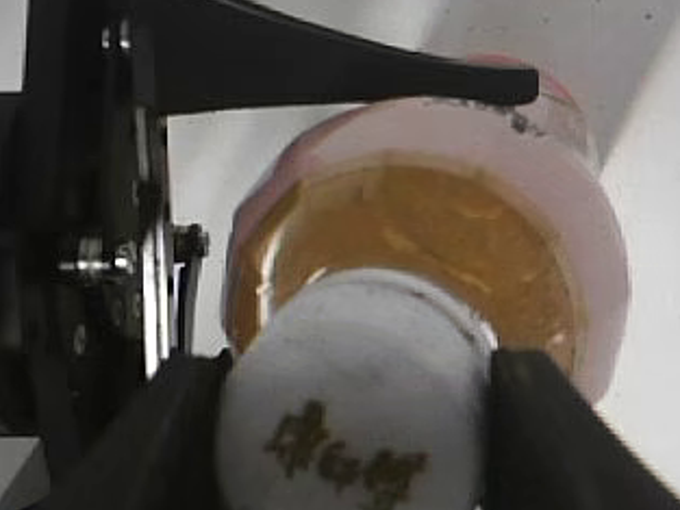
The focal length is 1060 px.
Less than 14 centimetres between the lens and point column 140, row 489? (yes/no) yes
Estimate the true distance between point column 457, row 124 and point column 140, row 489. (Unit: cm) 7.0
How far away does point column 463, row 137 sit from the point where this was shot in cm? 13.7
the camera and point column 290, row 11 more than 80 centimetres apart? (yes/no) no
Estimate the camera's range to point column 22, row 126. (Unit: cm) 16.5
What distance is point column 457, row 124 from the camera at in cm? 14.0
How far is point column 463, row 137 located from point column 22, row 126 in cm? 7.0
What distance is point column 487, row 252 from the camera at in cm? 12.8
